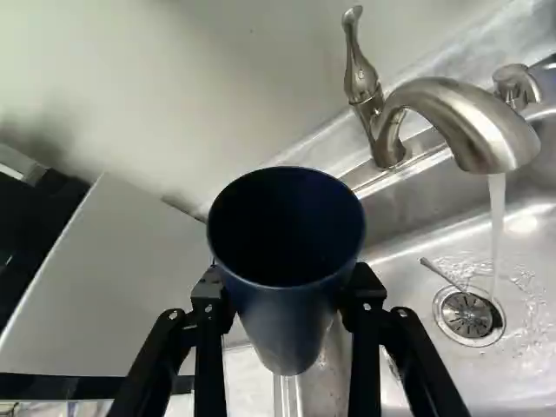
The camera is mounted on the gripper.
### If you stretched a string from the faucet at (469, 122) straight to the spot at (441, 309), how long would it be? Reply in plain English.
Roughly 419 millimeters.

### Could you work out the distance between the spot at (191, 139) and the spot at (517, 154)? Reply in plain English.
Somewhere around 502 millimeters.

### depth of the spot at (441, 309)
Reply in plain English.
About 422 millimeters from the camera.

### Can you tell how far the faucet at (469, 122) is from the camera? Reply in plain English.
153 millimeters from the camera.

